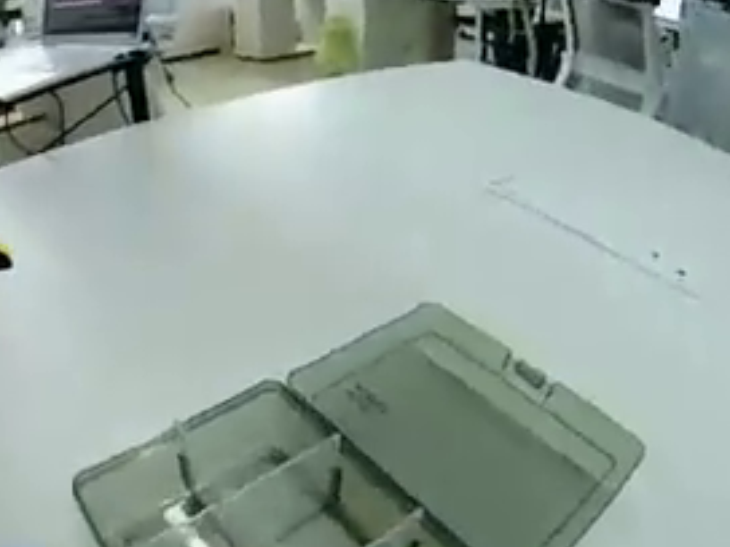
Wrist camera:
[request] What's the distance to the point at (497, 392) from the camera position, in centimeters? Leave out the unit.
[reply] 31.0
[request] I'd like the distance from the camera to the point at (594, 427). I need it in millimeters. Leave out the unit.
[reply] 279
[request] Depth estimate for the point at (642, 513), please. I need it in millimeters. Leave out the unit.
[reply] 273
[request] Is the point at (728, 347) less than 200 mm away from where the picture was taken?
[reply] no
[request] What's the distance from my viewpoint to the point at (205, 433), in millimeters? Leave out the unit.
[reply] 259
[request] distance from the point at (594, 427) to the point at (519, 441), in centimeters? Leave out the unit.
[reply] 4.3
